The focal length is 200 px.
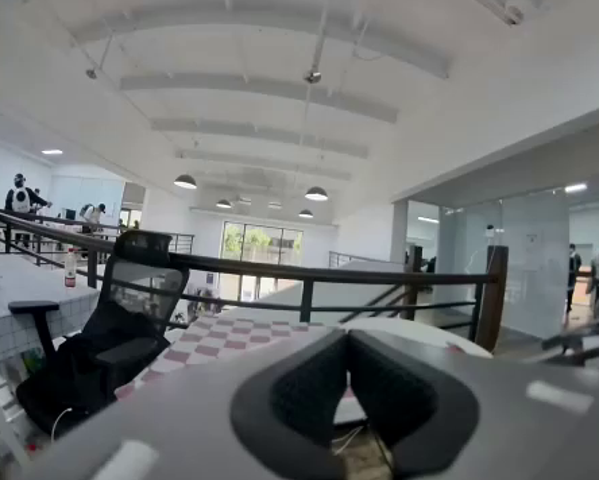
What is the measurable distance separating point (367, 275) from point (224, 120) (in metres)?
4.557

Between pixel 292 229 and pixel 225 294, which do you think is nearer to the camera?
pixel 292 229

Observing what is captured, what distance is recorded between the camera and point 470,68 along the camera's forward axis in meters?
1.308

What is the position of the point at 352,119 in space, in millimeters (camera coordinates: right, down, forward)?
(934, -2292, 3373)

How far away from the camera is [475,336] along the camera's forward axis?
1.237 m

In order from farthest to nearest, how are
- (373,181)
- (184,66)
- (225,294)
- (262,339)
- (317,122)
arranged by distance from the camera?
(225,294)
(373,181)
(317,122)
(184,66)
(262,339)

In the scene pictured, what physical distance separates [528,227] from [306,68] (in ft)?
14.500

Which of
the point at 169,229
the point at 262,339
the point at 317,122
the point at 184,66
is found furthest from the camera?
the point at 169,229

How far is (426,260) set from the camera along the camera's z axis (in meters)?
4.073

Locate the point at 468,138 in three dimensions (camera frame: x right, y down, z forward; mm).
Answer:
(1714, -1071, 1501)

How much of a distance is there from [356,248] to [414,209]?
1.711m

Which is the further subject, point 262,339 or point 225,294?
point 225,294

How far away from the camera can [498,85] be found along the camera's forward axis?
1.013 meters

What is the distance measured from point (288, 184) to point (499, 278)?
5388mm

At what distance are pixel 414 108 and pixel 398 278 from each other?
2975 mm

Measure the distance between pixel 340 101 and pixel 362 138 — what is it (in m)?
1.136

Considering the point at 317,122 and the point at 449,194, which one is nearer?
the point at 449,194

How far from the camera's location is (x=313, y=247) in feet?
19.520

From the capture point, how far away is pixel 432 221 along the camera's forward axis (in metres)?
4.060

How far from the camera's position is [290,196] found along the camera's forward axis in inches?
235.20

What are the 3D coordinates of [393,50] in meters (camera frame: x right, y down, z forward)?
(0.994, -2.256, 1.663)

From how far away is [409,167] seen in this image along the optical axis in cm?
273.0

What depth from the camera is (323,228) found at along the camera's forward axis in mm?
5939
